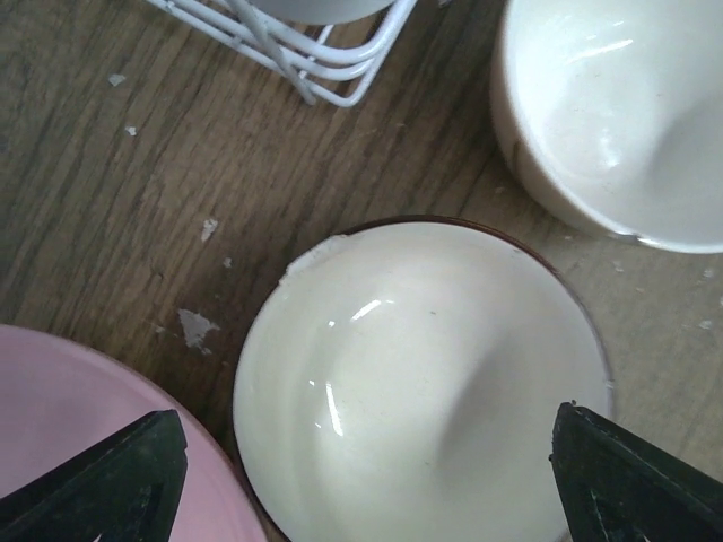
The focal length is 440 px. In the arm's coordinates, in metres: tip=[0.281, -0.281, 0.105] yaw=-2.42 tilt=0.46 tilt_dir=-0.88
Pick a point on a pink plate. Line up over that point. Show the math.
Pink plate: at (66, 395)
Where the gripper would land: (366, 366)
Error right in the picture ~ -0.105 m
Error up in the picture ~ -0.004 m
Picture right, in the arm's axes = (cos(yaw), sin(yaw)) = (cos(-2.42), sin(-2.42)) = (-0.751, -0.661)
Picture up, in the arm's axes = (-sin(yaw), cos(yaw)) = (0.661, -0.751)
Move = error right * picture right + error up * picture up = -0.105 * (-0.751, -0.661) + (-0.004) * (0.661, -0.751) = (0.076, 0.072) m
Target = tip + move = (0.281, -0.281) + (0.076, 0.072) = (0.357, -0.209) m
Distance to move = sqrt(0.076**2 + 0.072**2) = 0.105 m
Already lined up (within 0.02 m)? 0.105 >= 0.02, so no
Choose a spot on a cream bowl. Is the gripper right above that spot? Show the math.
Cream bowl: at (415, 352)
Where the gripper would land: (366, 366)
Error right in the picture ~ 0.019 m
Error up in the picture ~ 0.005 m
Picture right, in the arm's axes = (cos(yaw), sin(yaw)) = (cos(-2.42), sin(-2.42)) = (-0.751, -0.661)
Picture up, in the arm's axes = (-sin(yaw), cos(yaw)) = (0.661, -0.751)
Move = error right * picture right + error up * picture up = 0.019 * (-0.751, -0.661) + 0.005 * (0.661, -0.751) = (-0.011, -0.016) m
Target = tip + move = (0.281, -0.281) + (-0.011, -0.016) = (0.270, -0.297) m
Distance to move = sqrt((-0.011)**2 + (-0.016)**2) = 0.019 m
Lined up (within 0.02 m)? 0.019 < 0.02, so yes
